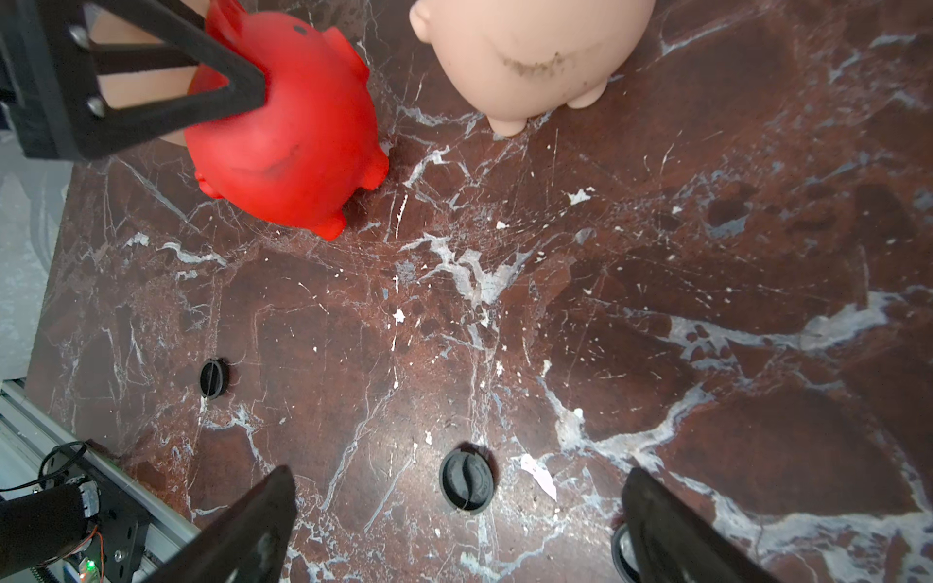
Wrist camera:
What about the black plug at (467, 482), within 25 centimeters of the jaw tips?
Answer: Yep
